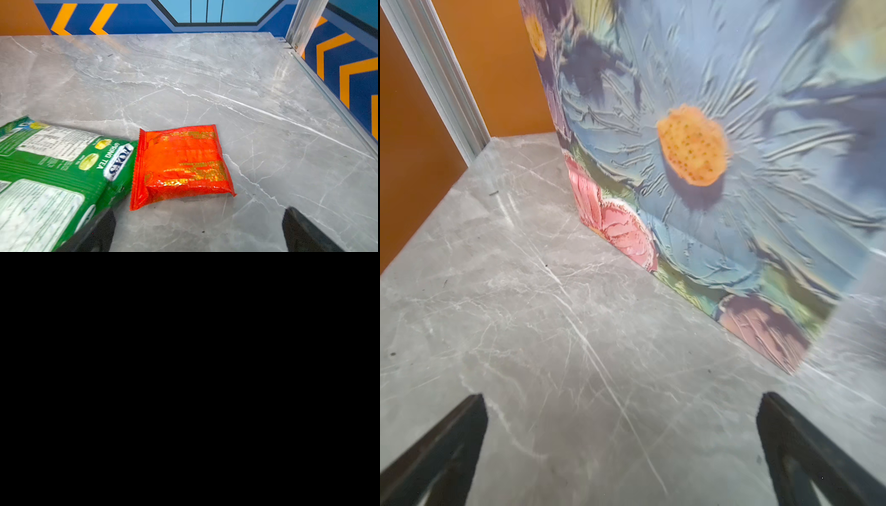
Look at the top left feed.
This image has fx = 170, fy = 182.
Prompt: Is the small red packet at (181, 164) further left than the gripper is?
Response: yes

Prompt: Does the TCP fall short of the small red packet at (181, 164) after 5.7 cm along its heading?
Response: yes

